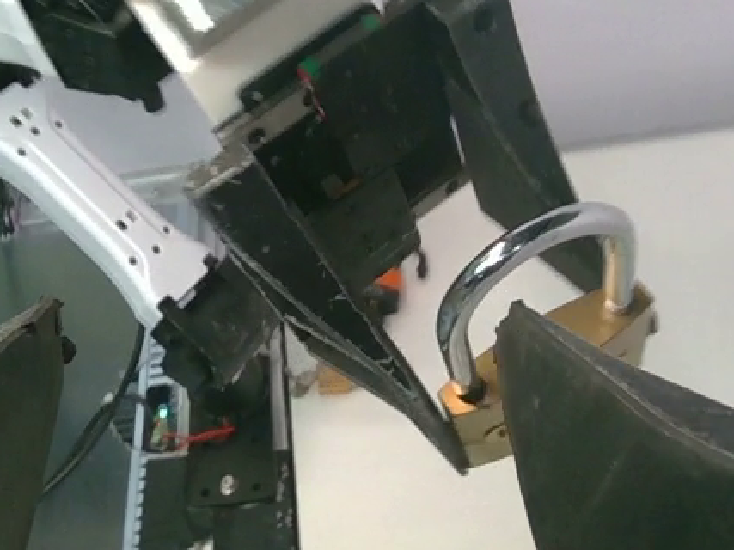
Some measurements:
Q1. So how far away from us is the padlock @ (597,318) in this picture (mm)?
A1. 218 millimetres or so.

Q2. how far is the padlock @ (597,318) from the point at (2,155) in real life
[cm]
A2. 42.5 centimetres

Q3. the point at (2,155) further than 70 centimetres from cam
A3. No

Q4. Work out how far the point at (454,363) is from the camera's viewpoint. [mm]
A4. Depth: 208 millimetres.

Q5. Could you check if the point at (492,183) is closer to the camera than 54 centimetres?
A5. Yes

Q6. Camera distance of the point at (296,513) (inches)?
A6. Roughly 22.5 inches.

